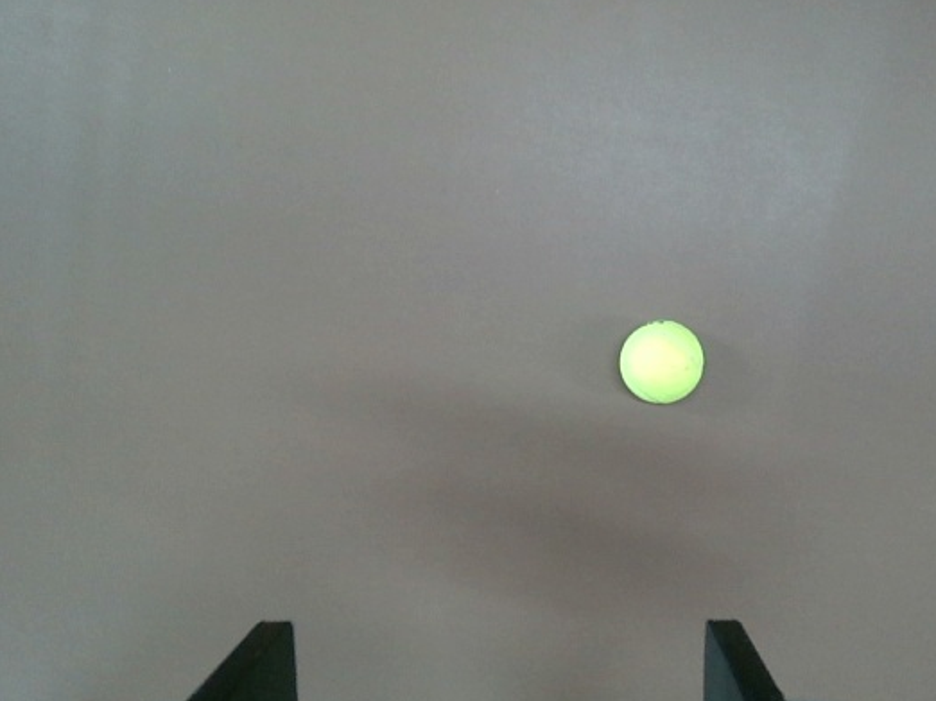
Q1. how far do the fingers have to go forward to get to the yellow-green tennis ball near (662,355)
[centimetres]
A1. 37.8 cm

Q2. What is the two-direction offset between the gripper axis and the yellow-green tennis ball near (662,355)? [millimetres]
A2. 99 mm right; 42 mm up

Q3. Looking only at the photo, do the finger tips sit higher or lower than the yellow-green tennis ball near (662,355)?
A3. lower

